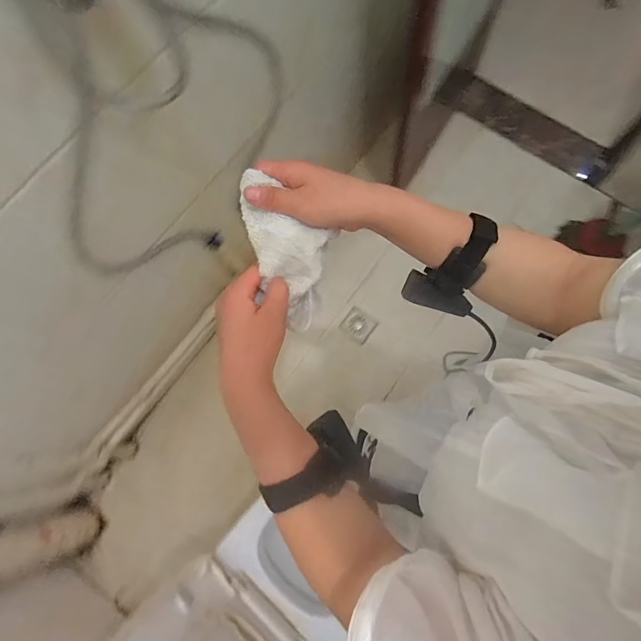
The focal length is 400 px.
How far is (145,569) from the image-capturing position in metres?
1.355

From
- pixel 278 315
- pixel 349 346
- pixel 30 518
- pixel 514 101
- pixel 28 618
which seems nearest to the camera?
pixel 278 315

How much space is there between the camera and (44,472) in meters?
1.109

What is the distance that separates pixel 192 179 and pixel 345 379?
91.0cm

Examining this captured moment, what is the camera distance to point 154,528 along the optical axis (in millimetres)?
1418

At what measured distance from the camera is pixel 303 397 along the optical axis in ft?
5.153

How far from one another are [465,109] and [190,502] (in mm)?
2053

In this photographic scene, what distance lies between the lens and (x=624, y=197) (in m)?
1.464

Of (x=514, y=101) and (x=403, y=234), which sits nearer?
(x=403, y=234)

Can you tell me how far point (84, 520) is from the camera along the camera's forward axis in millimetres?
1362

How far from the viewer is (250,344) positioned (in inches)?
14.19

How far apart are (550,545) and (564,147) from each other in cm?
205.7

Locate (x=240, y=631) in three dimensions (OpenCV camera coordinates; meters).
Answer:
(-0.150, 0.603, 0.794)

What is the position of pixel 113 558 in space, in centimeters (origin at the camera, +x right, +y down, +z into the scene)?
(-65.3, 76.3, 135.4)

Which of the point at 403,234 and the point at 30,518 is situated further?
the point at 30,518

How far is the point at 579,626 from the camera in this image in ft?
0.484

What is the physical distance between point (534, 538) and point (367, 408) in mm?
390

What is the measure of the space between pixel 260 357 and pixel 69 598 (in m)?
1.307

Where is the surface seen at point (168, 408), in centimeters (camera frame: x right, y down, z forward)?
(-56.6, 33.4, 159.0)

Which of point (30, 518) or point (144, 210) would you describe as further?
point (30, 518)

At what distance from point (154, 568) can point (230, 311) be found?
137.2 centimetres

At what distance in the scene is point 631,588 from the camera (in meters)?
0.139

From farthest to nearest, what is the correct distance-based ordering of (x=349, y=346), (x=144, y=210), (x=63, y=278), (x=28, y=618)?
(x=349, y=346)
(x=28, y=618)
(x=144, y=210)
(x=63, y=278)
